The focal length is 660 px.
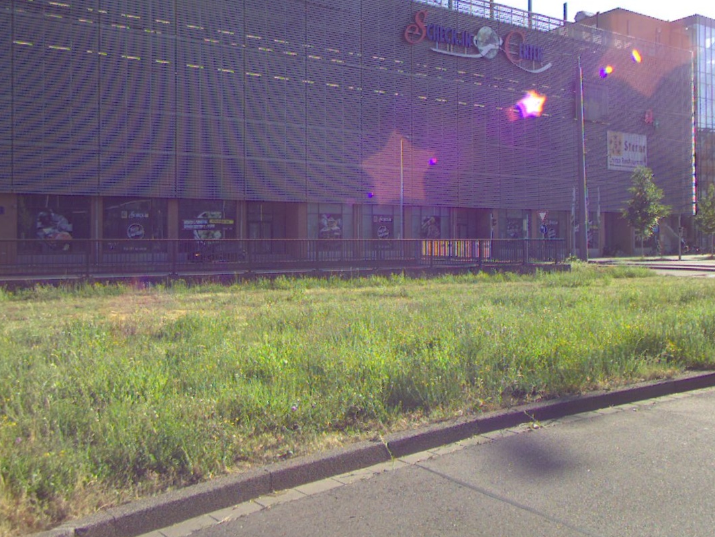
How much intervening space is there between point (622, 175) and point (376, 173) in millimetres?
33512

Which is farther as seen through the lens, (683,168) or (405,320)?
(683,168)

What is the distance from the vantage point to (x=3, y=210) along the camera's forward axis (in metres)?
39.8

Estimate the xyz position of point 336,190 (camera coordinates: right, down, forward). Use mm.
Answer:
(-1820, -6097, 53362)

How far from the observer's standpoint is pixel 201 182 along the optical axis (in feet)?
154

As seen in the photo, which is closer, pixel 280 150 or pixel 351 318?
pixel 351 318

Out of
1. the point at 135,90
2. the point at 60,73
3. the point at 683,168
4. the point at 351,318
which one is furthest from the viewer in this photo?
the point at 683,168

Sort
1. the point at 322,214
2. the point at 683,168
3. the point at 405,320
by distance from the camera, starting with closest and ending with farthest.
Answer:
the point at 405,320 → the point at 322,214 → the point at 683,168

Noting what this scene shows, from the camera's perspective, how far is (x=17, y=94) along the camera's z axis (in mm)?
39639

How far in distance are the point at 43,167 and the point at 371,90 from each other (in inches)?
1065

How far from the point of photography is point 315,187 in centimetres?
5221

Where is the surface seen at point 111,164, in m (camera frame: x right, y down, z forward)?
(-16.57, -6.70, 43.01)

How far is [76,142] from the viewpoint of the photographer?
4200 centimetres

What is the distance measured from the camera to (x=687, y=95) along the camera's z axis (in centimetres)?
8210

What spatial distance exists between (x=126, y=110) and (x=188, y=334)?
129 feet

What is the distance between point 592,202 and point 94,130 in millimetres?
52376

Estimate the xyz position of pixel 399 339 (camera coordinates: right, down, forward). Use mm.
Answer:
(473, 794, 7909)

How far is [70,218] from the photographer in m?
42.2

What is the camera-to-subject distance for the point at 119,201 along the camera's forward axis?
1734 inches

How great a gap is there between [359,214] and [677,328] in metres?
47.2

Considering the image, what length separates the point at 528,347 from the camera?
283 inches

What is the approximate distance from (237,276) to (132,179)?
27.7 meters

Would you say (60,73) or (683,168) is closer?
(60,73)
